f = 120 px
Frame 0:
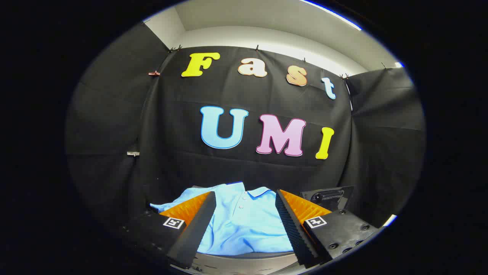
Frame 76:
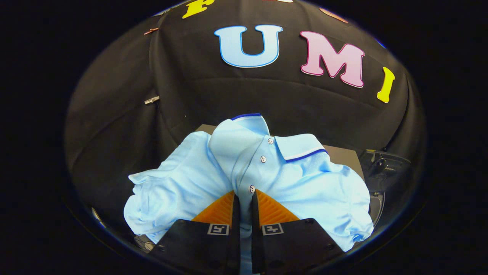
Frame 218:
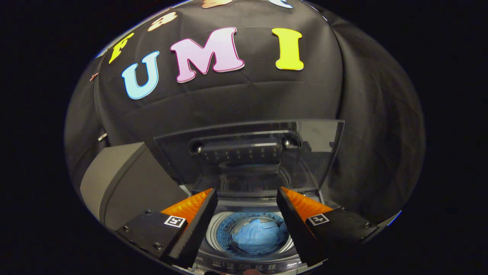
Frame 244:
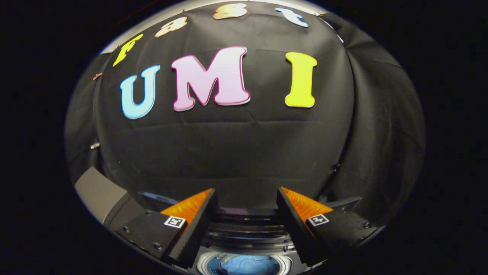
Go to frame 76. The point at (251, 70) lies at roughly 53 cm from the camera.
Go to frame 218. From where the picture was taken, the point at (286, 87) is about 60 cm away.
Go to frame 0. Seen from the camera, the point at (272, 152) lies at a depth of 90 cm.
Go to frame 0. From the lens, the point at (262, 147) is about 89 cm away.
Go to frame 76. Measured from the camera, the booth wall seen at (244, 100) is 66 cm away.
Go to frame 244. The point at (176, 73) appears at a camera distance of 45 cm.
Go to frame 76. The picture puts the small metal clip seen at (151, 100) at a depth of 62 cm.
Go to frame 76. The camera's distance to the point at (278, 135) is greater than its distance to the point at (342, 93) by 30 cm.
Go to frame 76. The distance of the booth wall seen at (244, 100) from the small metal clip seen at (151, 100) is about 64 cm.
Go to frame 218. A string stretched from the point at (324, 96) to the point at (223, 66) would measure 64 cm.
